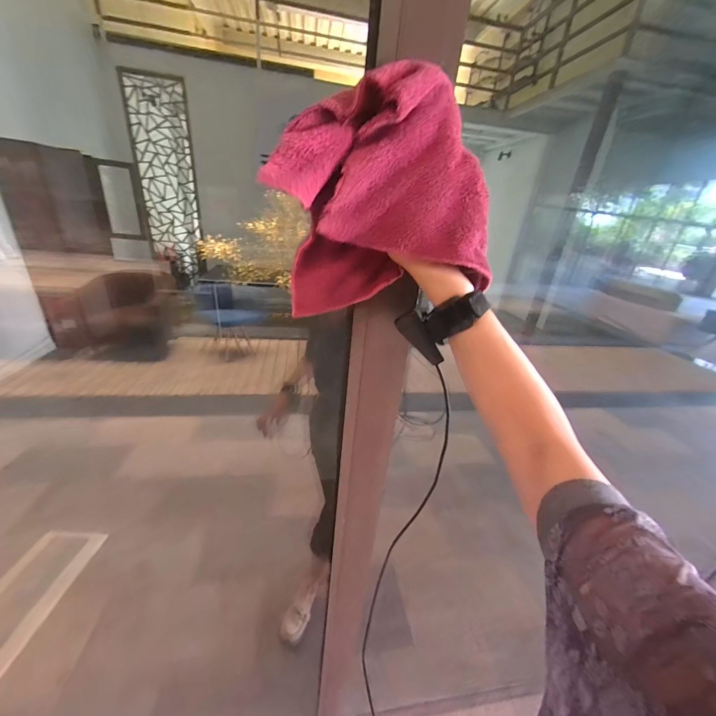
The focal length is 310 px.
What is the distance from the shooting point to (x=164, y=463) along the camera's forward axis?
2.357 meters

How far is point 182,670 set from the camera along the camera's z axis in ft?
3.658

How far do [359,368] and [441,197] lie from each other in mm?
228

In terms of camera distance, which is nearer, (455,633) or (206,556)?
(455,633)

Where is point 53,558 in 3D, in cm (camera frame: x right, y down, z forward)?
(-115.8, 76.0, 116.5)

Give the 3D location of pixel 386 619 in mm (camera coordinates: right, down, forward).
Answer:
(120, 1082, 1271)

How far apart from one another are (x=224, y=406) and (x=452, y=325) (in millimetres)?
2449

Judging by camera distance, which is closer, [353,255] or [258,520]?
[353,255]

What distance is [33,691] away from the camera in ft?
3.341

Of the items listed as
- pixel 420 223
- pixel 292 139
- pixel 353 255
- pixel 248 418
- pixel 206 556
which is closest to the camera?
pixel 292 139

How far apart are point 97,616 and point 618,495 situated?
181.3cm

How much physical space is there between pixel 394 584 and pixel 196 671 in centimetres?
79.5

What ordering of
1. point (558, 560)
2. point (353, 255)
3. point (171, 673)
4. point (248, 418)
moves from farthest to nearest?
point (248, 418) → point (171, 673) → point (353, 255) → point (558, 560)

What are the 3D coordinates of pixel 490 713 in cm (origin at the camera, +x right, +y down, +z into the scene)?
(44.6, 119.4, 103.0)

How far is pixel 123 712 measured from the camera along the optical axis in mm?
1016

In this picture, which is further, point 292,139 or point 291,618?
point 291,618

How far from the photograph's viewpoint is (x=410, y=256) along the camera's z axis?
12.26 inches

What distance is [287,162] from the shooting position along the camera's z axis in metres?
0.266

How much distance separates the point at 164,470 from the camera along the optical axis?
2350mm

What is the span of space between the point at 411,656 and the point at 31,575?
1443 millimetres

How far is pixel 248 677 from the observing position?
1.101 meters

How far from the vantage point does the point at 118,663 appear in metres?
1.116

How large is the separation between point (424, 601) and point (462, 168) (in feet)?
5.239
